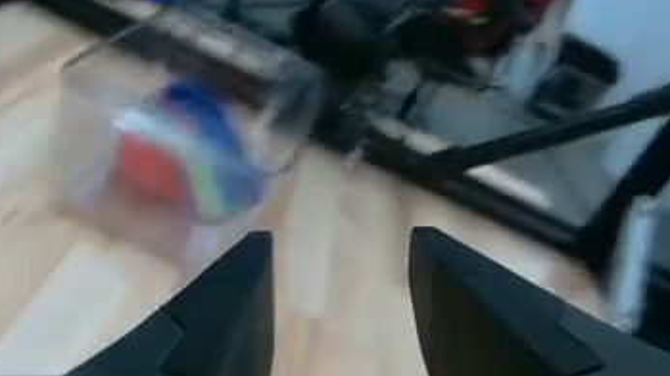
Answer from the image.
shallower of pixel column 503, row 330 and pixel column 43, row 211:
pixel column 503, row 330
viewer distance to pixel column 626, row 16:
164.5 inches
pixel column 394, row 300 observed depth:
21.2 inches
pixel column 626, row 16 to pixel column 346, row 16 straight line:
163.2 inches
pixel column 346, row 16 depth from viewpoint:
24.5 inches
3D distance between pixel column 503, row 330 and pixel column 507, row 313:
0.1 inches
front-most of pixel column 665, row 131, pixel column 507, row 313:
pixel column 507, row 313
